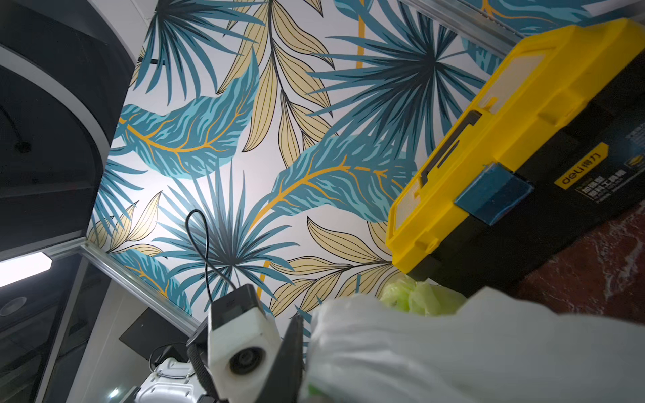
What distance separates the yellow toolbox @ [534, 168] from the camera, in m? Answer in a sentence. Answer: The range from the camera to the yellow toolbox is 0.266 metres.
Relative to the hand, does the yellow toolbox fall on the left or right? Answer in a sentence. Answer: To center on the yellow toolbox, the arm must translate right.
